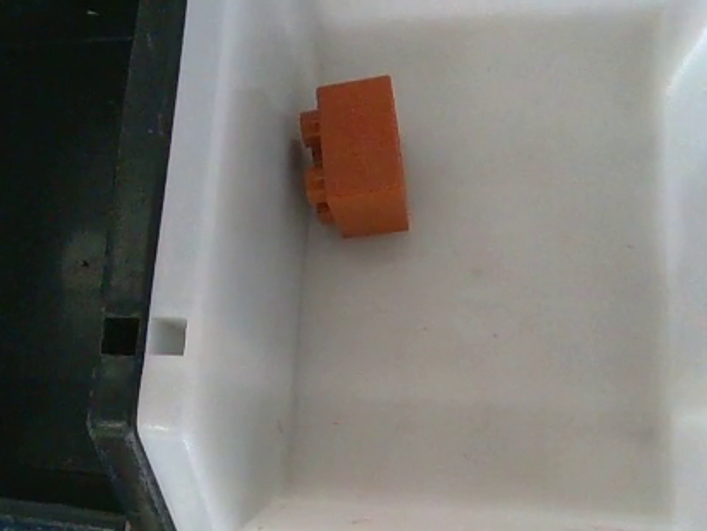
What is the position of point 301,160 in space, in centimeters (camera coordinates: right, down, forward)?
(-1.5, -2.9, 19.0)

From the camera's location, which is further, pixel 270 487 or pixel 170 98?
pixel 270 487

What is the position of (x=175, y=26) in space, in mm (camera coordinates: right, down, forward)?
(-35, -47, 136)

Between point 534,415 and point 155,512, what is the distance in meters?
0.101

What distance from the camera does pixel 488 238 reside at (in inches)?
7.60

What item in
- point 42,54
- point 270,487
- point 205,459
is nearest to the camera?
point 205,459

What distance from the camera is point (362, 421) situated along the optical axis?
0.602ft

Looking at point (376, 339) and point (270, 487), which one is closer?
point (270, 487)

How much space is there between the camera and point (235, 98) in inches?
5.28

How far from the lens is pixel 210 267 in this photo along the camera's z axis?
122 mm

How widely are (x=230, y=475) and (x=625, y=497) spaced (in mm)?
102

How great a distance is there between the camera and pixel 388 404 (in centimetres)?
18.4

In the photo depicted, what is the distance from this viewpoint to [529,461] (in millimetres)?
175

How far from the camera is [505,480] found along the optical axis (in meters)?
0.175

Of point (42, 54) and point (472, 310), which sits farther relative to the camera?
point (42, 54)

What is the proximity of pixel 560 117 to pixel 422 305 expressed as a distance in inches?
2.62

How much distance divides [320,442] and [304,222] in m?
0.062

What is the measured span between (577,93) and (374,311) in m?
0.085

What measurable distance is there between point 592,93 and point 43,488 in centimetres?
19.7

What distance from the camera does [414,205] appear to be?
0.652ft

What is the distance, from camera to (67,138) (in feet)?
0.727

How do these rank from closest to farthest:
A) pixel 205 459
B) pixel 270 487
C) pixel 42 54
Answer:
1. pixel 205 459
2. pixel 270 487
3. pixel 42 54

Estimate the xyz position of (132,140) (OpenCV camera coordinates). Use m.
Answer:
(-0.043, -0.024, 0.130)
